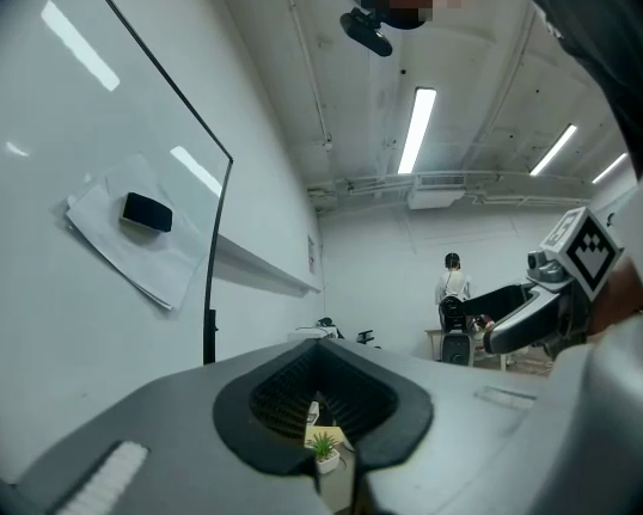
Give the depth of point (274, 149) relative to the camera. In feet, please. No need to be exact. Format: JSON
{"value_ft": 6}

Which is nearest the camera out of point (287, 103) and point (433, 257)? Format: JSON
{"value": "point (287, 103)"}

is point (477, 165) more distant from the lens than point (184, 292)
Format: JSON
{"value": true}

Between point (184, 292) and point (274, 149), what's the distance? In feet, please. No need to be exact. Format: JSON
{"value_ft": 6}

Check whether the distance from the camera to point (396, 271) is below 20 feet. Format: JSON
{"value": true}

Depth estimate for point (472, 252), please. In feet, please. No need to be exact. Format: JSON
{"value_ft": 10}

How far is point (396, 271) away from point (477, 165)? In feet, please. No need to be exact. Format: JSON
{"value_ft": 9}

